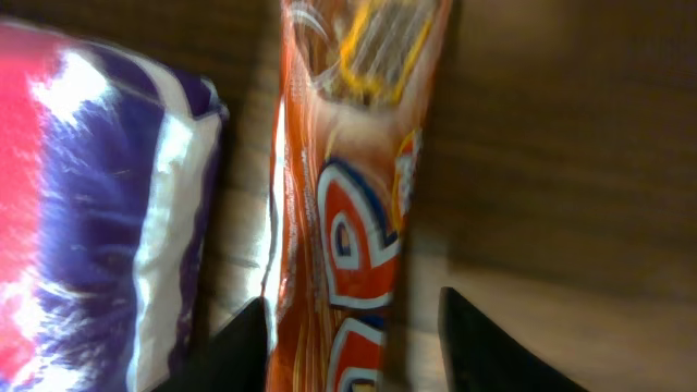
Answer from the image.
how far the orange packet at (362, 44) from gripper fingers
69 millimeters
